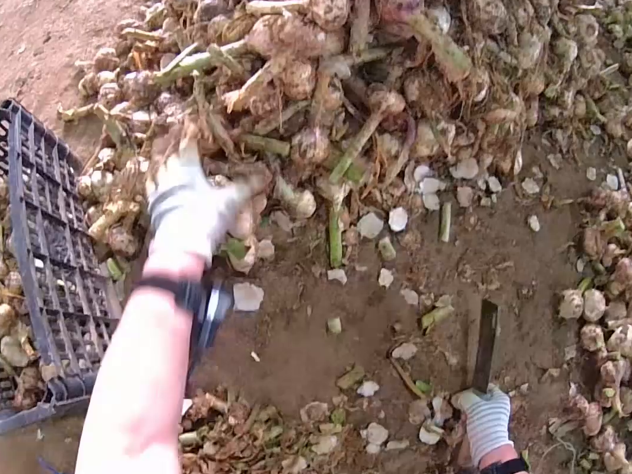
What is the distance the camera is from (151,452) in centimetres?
22.3

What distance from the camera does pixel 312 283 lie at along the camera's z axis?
1.697 ft

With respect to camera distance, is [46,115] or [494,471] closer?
[494,471]

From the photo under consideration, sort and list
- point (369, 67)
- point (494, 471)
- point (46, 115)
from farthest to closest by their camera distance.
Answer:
point (46, 115) → point (369, 67) → point (494, 471)

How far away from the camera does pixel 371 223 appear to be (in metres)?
0.52

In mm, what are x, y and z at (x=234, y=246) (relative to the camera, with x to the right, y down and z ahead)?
(-107, 12, 477)

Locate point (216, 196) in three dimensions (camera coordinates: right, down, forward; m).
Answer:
(-0.098, -0.041, 0.352)

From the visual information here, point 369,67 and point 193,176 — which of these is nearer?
point 193,176

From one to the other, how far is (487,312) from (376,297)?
0.16m

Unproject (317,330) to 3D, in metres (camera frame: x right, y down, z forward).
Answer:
(0.003, 0.130, 0.504)

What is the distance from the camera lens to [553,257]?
53.2 cm

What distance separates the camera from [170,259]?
12.24 inches

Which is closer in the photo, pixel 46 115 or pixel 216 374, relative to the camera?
pixel 216 374

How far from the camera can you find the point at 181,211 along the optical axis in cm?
33.9

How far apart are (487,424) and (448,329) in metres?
0.15

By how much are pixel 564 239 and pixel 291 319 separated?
49.2 centimetres

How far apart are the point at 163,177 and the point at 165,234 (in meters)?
0.07

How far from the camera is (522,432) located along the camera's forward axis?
1.520 feet

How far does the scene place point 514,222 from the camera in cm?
54.5

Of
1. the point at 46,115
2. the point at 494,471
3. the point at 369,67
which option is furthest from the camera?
the point at 46,115

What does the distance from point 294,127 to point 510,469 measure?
502 millimetres

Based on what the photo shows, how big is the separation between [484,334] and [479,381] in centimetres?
7.0

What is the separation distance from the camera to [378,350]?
1.628 ft
